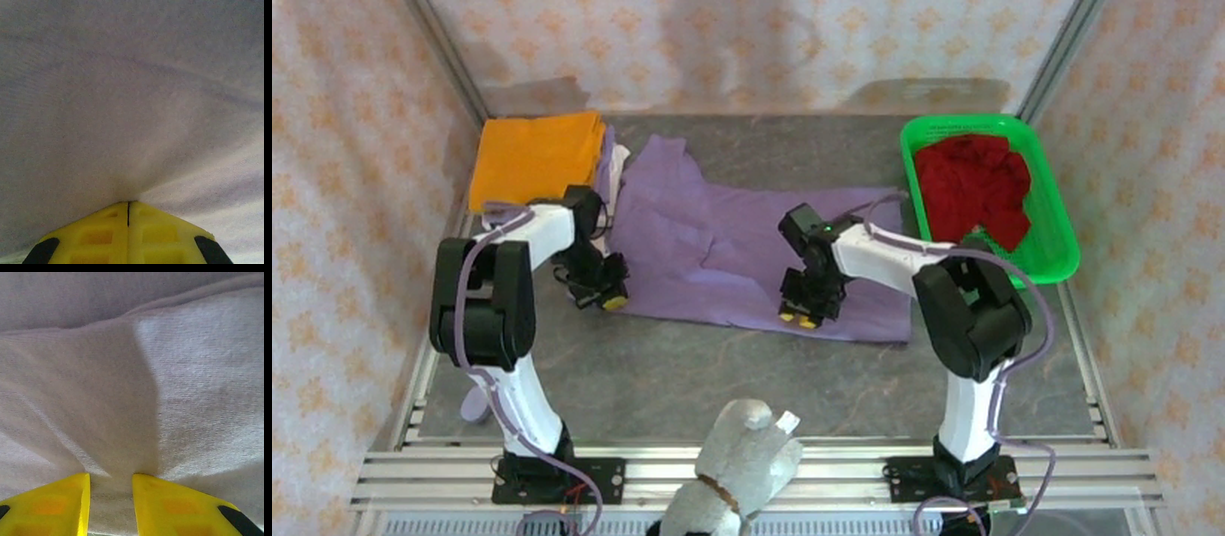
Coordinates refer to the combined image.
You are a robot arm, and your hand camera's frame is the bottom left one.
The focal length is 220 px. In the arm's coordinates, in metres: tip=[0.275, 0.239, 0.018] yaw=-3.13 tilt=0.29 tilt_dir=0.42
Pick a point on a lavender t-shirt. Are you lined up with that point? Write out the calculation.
Lavender t-shirt: at (99, 393)
Spot straight below the gripper: (114, 481)
Gap right in the picture ≈ -0.005 m
Gap up in the picture ≈ 0.044 m
Picture right, in the arm's axes = (cos(yaw), sin(yaw)) = (cos(-3.13), sin(-3.13)) = (-1.000, -0.012)
Picture up, in the arm's axes = (-sin(yaw), cos(yaw)) = (0.012, -1.000)
Move = gap right · picture right + gap up · picture up = -0.005 · (-1.000, -0.012) + 0.044 · (0.012, -1.000) = (0.006, -0.044) m
New position = tip + move = (0.275, 0.239) + (0.006, -0.044) = (0.281, 0.195) m
Distance to move = √(0.006² + (-0.044)²) = 0.044 m
Lined up (within 0.02 m)? 0.044 ≥ 0.02, so no
